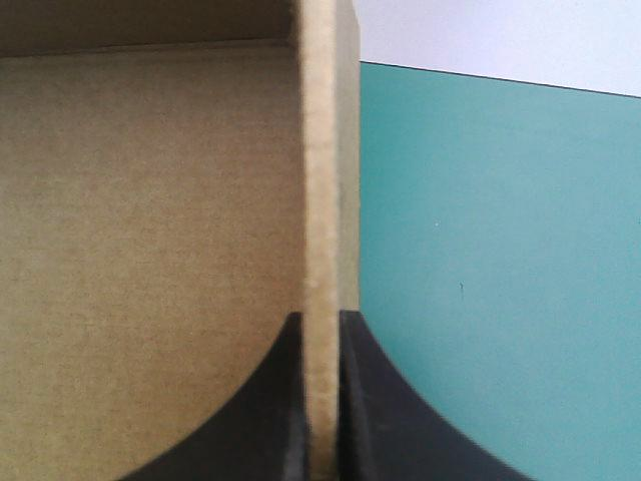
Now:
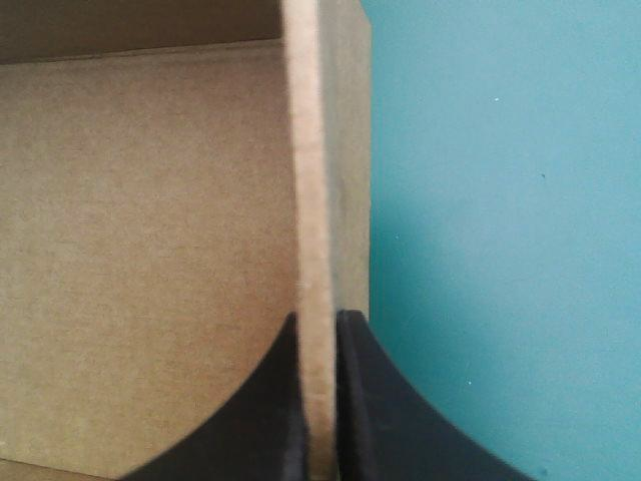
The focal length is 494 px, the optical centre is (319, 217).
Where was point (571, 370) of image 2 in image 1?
hidden
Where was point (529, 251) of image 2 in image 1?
[440, 337]
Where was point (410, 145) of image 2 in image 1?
[367, 245]
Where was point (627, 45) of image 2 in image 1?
[529, 201]
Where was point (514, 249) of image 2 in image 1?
[429, 334]
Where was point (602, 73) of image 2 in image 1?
[509, 218]
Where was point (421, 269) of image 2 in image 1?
hidden
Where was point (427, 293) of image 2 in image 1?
hidden
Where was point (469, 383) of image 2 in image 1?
hidden
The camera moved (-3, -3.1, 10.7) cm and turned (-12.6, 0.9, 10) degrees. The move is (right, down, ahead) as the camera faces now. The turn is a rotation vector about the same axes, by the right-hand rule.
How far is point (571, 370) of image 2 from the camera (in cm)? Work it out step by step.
In image 1: hidden, so can't triangulate
Estimated depth: about 28.7 cm
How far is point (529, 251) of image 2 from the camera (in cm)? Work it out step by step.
In image 1: (440, 337)
Lens distortion: small
With the camera's turn undone = (440, 337) rotated by (12.6, -0.9, -10) degrees = (438, 205)
Shift in x = 438 - 529 = -91 px
Pixels from centre = 438 - 319 = 119 px
Depth = (focal length * move right - pixels from centre * move ahead) / shift = (494 * (-3) - 119 * 10.7) / (-91) = (-1482 - 1273.3) / (-91) = -2755.3 / (-91) = 30.3 cm
